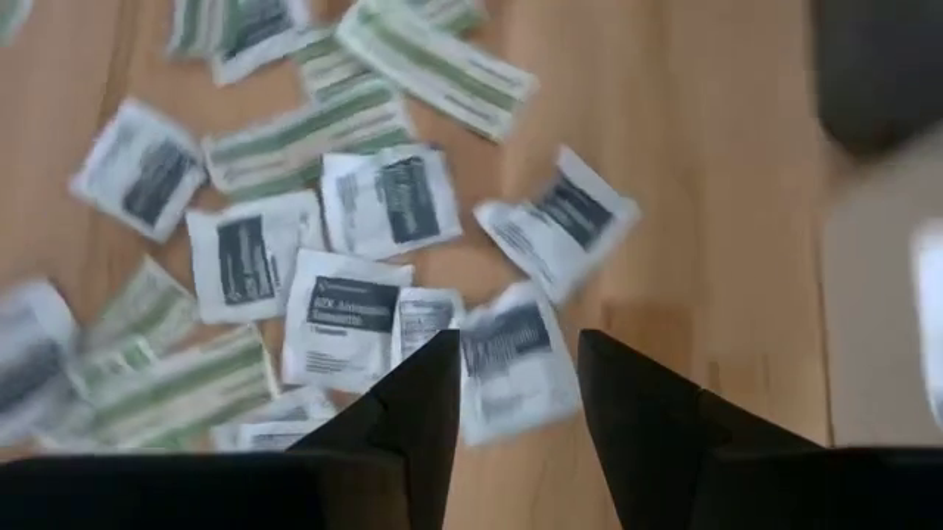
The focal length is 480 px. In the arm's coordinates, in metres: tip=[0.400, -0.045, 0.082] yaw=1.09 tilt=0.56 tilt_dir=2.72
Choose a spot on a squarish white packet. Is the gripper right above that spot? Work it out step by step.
Squarish white packet: at (514, 358)
Where the gripper would land: (516, 355)
Error right in the image ~ -0.001 m
Error up in the image ~ 0.000 m
Image right, in the arm's axes = (cos(yaw), sin(yaw)) = (cos(1.09), sin(1.09)) = (0.462, 0.887)
Image up, in the arm's axes = (-sin(yaw), cos(yaw)) = (-0.887, 0.462)
Move = error right * image right + error up * image up = -0.001 * (0.462, 0.887) + 0.000 * (-0.887, 0.462) = (0.000, -0.001) m
New position = tip + move = (0.400, -0.045) + (0.000, -0.001) = (0.400, -0.046) m
Length of the move = sqrt(0.000**2 + (-0.001)**2) = 0.001 m
Lined up (within 0.02 m)? 0.001 < 0.02, so yes
